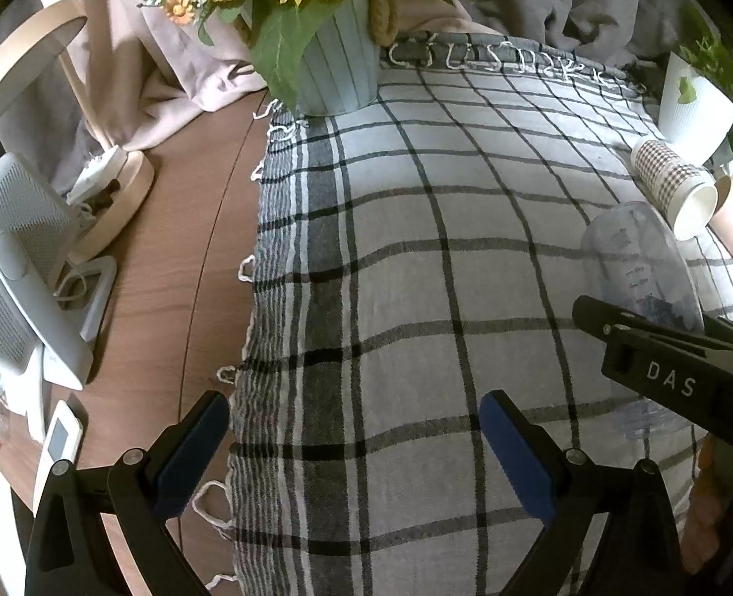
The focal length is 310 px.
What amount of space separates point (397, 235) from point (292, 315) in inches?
3.21

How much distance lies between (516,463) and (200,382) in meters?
0.180

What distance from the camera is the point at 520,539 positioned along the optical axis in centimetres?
10.4

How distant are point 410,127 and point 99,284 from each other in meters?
0.338

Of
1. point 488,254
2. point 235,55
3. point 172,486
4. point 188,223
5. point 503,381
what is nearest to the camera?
point 172,486

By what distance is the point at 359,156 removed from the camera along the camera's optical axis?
0.780 ft

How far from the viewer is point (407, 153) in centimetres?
23.3

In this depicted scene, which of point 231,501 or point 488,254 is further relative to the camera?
point 488,254

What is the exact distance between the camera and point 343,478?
133mm

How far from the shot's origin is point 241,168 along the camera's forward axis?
26.4cm

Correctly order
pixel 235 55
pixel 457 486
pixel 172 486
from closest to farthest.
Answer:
pixel 172 486
pixel 457 486
pixel 235 55

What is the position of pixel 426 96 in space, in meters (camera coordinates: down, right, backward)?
(-0.227, 0.070, -0.283)

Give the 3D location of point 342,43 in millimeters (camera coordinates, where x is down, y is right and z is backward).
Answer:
(-228, -18, -201)

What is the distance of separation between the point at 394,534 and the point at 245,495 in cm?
8.3

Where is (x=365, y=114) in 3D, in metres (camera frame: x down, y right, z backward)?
(-0.188, 0.001, -0.272)

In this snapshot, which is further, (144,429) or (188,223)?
(188,223)

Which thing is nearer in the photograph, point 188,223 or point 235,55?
point 188,223

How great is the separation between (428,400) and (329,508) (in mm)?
76

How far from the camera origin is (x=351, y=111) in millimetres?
279

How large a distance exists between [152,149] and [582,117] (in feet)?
1.984

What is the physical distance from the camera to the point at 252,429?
14.8 cm

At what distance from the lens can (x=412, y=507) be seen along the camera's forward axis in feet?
0.400

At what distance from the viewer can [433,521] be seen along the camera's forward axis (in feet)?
0.384
